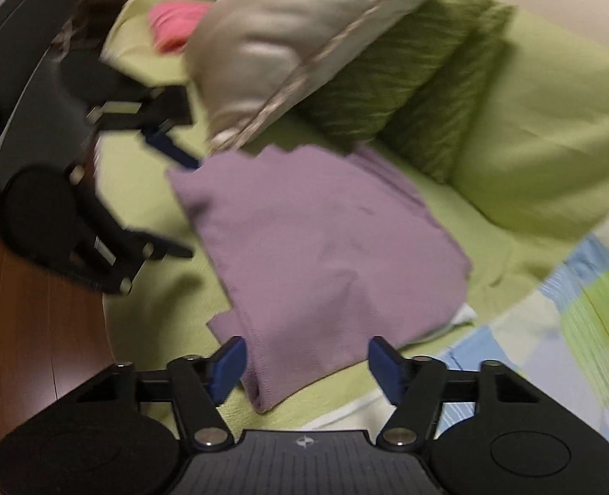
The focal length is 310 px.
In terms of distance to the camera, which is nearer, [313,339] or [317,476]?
[317,476]

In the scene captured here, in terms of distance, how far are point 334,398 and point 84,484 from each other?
184 millimetres

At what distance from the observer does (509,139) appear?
0.455m

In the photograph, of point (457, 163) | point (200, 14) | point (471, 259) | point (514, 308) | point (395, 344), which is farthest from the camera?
point (200, 14)

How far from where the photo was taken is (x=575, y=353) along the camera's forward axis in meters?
0.315

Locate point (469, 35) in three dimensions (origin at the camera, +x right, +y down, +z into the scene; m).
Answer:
(0.264, -0.351, 0.386)

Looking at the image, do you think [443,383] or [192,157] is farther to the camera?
[192,157]

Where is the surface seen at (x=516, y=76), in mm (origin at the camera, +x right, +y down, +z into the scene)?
(367, -309, 413)

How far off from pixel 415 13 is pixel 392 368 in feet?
1.555

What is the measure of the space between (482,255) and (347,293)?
313 mm

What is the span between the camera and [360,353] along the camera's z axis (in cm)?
22.3

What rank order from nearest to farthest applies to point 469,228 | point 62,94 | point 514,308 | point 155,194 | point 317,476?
point 317,476 < point 62,94 < point 155,194 < point 514,308 < point 469,228

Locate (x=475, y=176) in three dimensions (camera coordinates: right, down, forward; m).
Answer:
(0.315, -0.136, 0.526)

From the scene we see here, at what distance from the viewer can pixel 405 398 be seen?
0.227 feet

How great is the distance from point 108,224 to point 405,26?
45.3 centimetres

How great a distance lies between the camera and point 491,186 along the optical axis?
0.507m

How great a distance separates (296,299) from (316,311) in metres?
0.015

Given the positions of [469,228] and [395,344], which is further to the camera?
[469,228]

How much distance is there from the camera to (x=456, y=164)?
0.549 m

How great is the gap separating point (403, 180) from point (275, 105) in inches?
7.15

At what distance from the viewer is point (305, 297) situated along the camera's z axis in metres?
0.212

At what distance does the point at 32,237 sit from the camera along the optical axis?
0.325 ft

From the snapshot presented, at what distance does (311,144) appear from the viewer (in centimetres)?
43.7
